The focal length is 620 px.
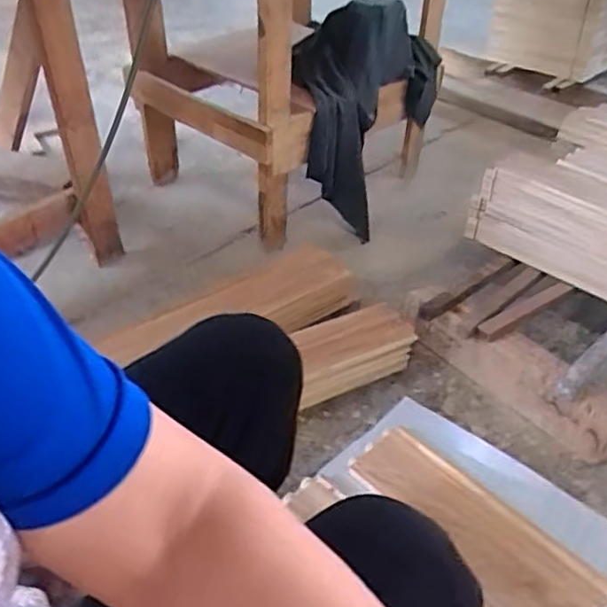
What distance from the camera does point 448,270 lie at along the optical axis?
124.0 centimetres

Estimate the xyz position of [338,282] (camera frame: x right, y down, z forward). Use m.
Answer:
(0.068, -0.040, 1.192)

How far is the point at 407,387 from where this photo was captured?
1077mm

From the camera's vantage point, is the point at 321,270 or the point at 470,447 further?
the point at 321,270

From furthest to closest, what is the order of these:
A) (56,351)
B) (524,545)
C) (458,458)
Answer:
(458,458) → (524,545) → (56,351)

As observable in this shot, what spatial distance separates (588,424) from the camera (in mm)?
919

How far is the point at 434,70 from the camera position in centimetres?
137.6

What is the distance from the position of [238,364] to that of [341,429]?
483mm

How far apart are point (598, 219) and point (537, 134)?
0.866 metres

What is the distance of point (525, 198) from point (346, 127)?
15.76 inches

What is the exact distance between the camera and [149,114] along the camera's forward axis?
148.6 centimetres

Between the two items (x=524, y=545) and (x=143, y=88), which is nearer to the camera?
(x=524, y=545)

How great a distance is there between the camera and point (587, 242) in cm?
105.5

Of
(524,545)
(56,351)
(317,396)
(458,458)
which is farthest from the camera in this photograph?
(317,396)

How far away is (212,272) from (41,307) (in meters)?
1.089

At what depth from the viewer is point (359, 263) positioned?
1424 mm

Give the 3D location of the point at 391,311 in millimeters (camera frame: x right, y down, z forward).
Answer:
(150, 14, 1063)

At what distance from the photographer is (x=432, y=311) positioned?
1061mm

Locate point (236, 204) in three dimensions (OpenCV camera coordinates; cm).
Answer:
(-15.8, -23.2, 147.0)

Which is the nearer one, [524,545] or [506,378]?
[524,545]

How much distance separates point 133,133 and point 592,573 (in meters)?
1.301

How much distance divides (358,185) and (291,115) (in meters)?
0.222

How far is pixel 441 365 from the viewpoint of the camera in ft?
3.569
